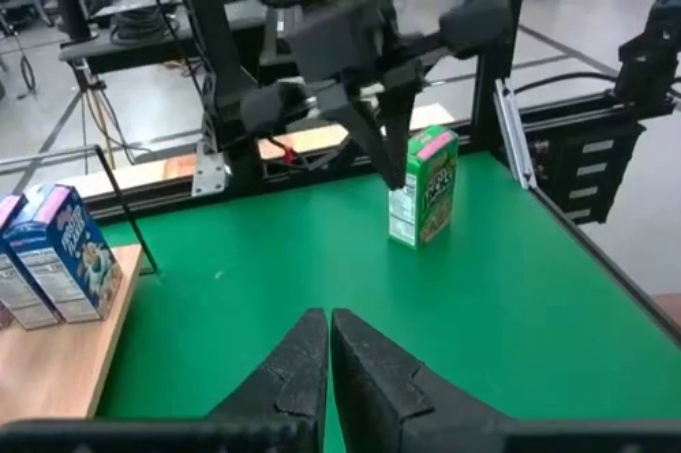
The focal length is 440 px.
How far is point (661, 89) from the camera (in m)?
0.631
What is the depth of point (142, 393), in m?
0.431
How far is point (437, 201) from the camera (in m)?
0.504
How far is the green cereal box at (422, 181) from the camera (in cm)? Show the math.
Actual span ~ 13.8 cm
Edges: (415, 249), (428, 126)
Span in the image = sqrt((428 - 415)**2 + (249 - 126)**2) = 124 px
Depth = focal length * actual span / span in the image = 440 * 13.8 / 124 = 49.0 cm
